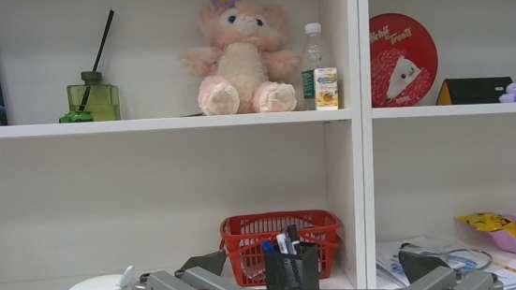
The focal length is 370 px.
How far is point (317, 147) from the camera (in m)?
0.90
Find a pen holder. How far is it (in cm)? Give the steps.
Location: (290, 271)
Edge pixels: (266, 268), (318, 266)
Size in pixels = √((318 - 266)² + (268 - 266)²) = 52 px
Actual size ≈ 9.1 cm
Depth = focal length × actual size / size in pixels = 370 × 9.1 / 52 = 64.8 cm
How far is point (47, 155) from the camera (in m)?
0.82
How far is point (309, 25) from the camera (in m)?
0.73
